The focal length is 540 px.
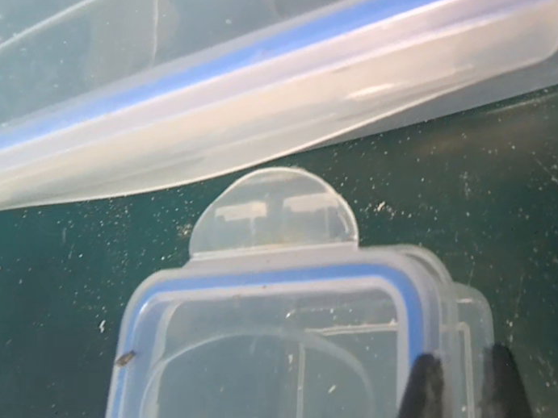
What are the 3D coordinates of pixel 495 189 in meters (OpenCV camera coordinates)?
(0.062, -0.004, 0.151)

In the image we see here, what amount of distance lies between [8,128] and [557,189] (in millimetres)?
137

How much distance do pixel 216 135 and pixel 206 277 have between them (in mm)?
42

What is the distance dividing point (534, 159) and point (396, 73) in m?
0.08

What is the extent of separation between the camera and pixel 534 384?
0.469ft

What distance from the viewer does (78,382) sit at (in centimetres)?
27.2

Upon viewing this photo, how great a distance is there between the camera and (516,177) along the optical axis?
0.15 metres

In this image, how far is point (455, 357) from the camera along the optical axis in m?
0.10

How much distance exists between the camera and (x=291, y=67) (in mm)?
94

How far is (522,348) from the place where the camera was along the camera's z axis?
14.6 cm

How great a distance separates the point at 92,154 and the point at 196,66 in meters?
0.04

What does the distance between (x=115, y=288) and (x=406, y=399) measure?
0.19 meters

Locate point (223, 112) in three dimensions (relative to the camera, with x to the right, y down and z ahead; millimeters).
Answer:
(-10, -17, 108)

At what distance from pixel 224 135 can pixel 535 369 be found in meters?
0.10

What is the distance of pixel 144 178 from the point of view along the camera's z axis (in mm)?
141

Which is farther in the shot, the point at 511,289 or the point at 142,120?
the point at 511,289

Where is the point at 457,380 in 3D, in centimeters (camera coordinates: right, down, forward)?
(3.0, 2.6, 9.2)

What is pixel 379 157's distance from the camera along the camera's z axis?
17.9 centimetres

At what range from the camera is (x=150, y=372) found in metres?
0.15
